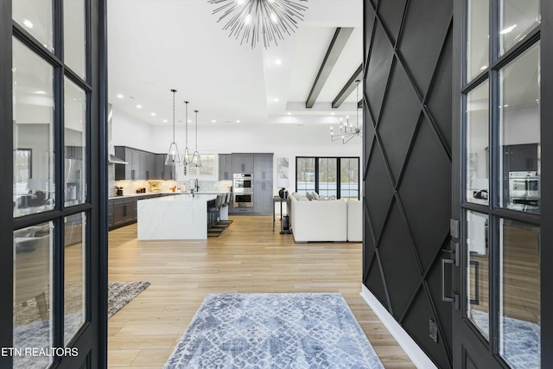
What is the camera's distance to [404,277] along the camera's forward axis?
204cm

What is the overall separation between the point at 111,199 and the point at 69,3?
648 centimetres

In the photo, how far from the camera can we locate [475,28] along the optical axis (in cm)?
104

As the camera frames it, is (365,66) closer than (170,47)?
Yes

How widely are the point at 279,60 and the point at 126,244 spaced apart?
4.38 metres

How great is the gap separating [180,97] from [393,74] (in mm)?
5056

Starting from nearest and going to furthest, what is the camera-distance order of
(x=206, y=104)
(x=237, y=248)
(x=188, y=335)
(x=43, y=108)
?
1. (x=43, y=108)
2. (x=188, y=335)
3. (x=237, y=248)
4. (x=206, y=104)

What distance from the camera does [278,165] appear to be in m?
9.60

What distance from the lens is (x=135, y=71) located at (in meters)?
4.59

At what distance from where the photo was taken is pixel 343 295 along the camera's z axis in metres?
2.90

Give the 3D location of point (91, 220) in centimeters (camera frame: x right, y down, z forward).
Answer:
(-72, 14, 104)

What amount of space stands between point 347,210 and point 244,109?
3.79 m

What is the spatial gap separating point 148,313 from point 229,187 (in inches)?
269

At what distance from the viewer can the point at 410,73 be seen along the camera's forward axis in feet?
6.38

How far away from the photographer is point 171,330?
226 centimetres

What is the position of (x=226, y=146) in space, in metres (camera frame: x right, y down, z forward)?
(-1.73, -1.33, 9.42)

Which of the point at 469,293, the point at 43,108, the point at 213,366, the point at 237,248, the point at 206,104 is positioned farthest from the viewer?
the point at 206,104

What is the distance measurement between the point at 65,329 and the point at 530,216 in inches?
58.2

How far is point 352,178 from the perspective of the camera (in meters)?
10.0

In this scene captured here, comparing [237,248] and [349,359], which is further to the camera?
[237,248]

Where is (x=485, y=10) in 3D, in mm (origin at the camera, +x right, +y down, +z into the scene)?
(769, -640, 995)

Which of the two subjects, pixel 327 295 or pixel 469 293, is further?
pixel 327 295

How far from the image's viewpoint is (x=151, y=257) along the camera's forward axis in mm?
4301
